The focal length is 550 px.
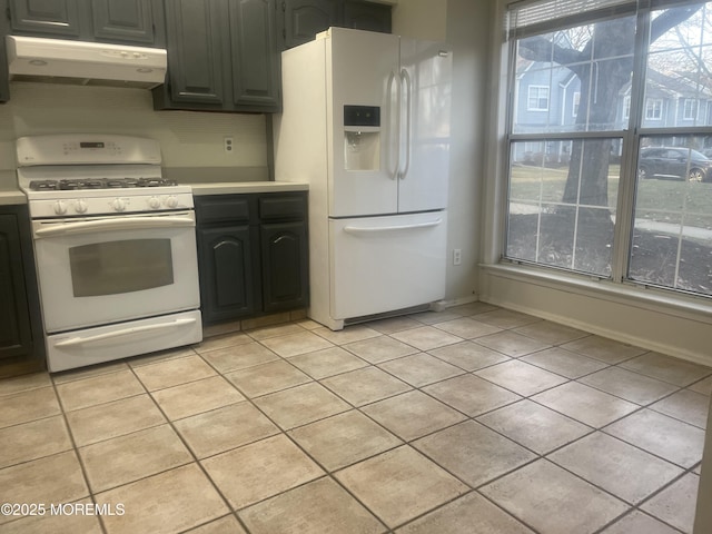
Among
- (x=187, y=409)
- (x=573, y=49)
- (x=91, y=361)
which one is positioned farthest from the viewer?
(x=573, y=49)

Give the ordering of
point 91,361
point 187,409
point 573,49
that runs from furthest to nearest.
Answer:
point 573,49 → point 91,361 → point 187,409

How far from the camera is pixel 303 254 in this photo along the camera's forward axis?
3.48m

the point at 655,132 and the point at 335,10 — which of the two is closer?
the point at 655,132

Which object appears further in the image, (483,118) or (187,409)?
(483,118)

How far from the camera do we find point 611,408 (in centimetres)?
232

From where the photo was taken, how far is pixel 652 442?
205cm

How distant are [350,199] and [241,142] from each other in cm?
98

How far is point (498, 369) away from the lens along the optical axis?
2.74 metres

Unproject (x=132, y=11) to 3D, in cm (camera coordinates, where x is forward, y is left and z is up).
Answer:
(289, 118, 135)

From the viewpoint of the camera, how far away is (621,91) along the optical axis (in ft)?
10.1

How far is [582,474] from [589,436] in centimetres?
28

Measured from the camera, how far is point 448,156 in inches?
142

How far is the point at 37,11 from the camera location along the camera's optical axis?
8.73 feet

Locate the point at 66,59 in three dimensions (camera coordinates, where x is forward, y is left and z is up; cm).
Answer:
(264, 140, 100)

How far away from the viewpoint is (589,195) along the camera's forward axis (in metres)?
3.32

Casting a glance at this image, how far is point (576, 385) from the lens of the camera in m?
2.56

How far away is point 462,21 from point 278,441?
2.91 metres

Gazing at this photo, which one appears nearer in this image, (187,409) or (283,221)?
(187,409)

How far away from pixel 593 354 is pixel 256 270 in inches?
77.7

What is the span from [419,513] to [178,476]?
815 millimetres

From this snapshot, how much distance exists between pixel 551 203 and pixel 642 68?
36.9 inches

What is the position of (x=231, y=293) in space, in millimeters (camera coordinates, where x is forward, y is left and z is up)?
(3227, 733, -154)
